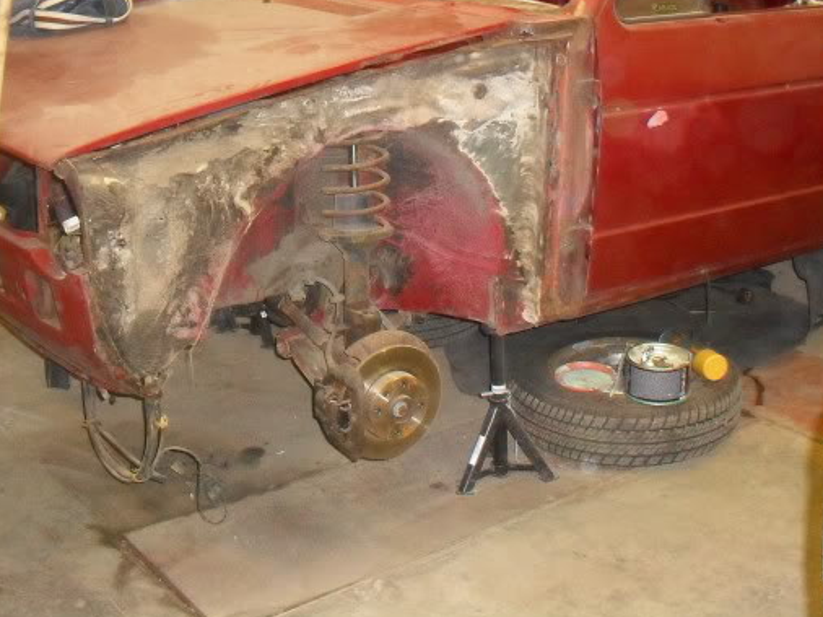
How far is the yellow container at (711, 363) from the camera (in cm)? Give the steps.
Edges: (691, 365), (730, 365)
True size ≈ 9.5 cm
Apparent size = 730 - 691 = 39 px
Focal length ≈ 1320 px
Depth = focal length × true size / apparent size = 1320 × 9.5 / 39 = 321.5 cm
